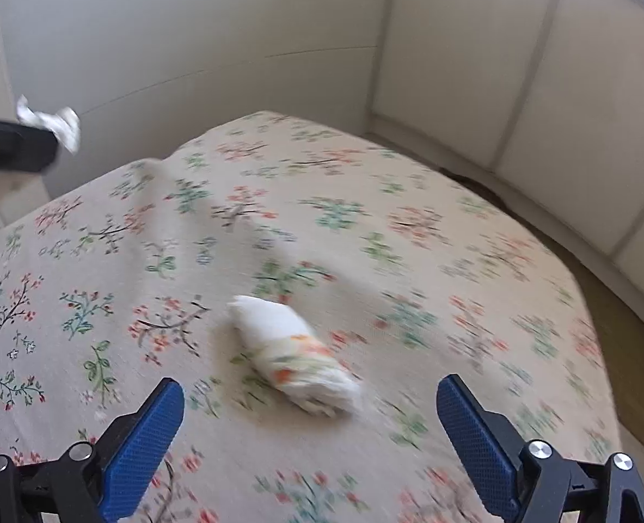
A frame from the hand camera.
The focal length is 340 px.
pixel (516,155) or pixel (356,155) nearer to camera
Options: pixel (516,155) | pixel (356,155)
pixel (356,155)
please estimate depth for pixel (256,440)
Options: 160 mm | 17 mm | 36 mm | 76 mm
160 mm
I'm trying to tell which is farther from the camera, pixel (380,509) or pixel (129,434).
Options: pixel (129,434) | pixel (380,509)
pixel (380,509)
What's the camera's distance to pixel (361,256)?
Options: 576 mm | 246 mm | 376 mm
246 mm
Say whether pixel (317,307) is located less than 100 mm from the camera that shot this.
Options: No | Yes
No
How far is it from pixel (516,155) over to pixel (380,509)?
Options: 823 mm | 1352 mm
823 mm
